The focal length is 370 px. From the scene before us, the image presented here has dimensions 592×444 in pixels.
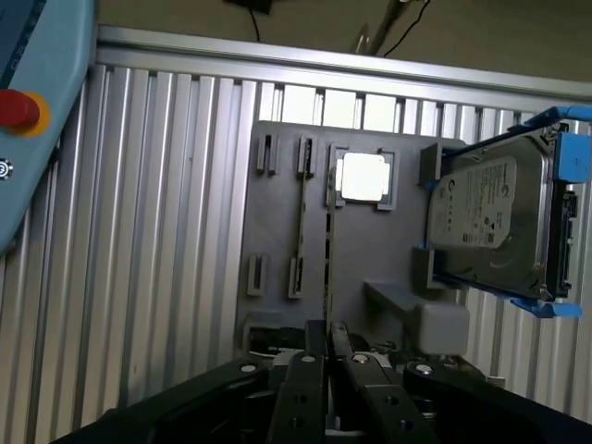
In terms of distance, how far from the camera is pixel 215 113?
0.347 metres

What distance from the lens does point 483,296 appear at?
0.360 meters

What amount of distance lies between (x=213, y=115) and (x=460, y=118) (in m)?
0.243

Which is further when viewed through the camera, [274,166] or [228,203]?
[228,203]

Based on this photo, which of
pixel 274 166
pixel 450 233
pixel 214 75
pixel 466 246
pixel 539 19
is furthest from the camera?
pixel 539 19

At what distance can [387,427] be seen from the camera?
72 mm

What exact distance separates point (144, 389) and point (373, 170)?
0.296 metres

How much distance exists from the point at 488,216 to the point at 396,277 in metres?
0.118

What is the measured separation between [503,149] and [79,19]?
0.340 m

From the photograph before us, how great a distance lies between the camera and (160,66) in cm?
34.2

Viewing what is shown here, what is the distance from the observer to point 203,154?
34.5 centimetres

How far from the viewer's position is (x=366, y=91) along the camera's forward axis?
1.156 feet

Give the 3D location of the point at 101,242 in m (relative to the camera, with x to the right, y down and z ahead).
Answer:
(-0.181, 0.016, 0.338)

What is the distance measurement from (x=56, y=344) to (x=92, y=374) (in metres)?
0.042

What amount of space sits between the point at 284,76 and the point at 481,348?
0.330 meters

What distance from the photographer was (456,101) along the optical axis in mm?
357

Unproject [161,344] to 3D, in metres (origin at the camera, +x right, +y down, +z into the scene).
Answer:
(-0.126, 0.112, 0.342)

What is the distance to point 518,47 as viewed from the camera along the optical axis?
1.244 m

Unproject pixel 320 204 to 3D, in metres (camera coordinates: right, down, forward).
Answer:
(0.024, -0.020, 0.342)

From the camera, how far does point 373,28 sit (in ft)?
3.951

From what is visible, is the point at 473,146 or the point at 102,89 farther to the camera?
the point at 102,89

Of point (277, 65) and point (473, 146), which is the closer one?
point (473, 146)

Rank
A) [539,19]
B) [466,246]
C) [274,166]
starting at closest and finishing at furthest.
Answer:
[466,246] → [274,166] → [539,19]
